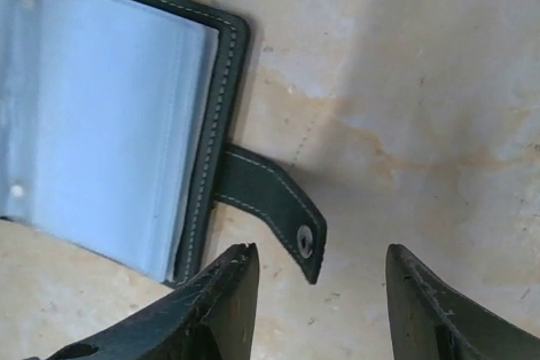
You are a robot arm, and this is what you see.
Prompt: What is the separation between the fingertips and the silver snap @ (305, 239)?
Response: About 0.6 centimeters.

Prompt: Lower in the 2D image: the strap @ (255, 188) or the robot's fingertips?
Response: The robot's fingertips.

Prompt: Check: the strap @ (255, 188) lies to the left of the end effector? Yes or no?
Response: Yes

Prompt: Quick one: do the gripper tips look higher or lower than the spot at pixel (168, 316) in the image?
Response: Higher.

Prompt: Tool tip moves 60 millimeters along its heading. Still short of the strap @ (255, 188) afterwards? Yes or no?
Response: No

